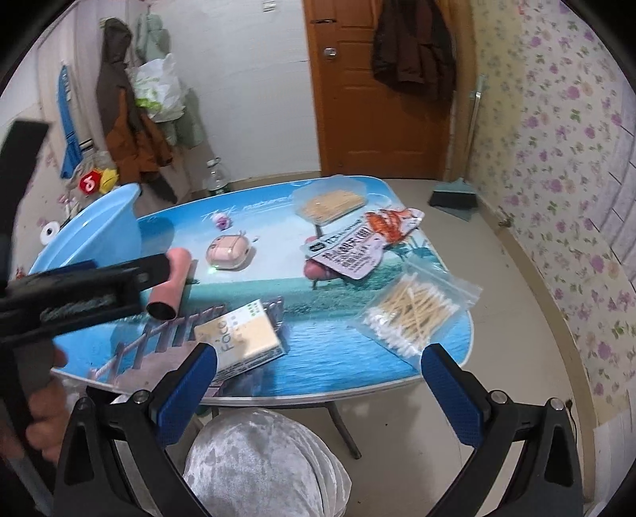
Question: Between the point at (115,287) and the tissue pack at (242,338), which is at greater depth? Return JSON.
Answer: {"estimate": "tissue pack at (242,338)"}

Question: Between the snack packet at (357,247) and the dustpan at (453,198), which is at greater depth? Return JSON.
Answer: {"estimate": "dustpan"}

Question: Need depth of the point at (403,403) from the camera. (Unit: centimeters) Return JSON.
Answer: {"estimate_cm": 62.7}

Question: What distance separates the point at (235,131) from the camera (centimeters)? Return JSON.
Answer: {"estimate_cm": 137.1}

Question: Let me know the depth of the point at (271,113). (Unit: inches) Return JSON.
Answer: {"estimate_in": 51.0}

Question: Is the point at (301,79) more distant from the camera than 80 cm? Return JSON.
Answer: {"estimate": true}

